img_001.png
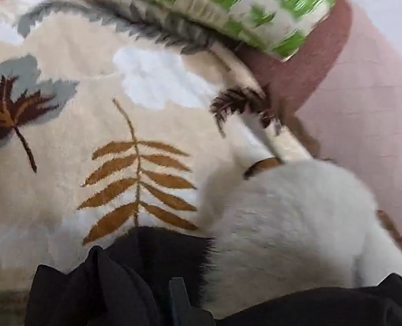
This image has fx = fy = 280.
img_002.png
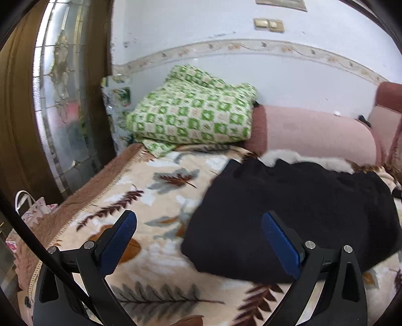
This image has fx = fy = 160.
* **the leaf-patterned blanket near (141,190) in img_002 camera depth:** 0.413 m
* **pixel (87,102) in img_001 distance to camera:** 0.223 m
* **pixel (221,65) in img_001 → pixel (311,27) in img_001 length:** 0.119 m
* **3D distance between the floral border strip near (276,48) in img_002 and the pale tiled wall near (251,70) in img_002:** 0.213 m
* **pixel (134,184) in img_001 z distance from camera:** 0.215 m
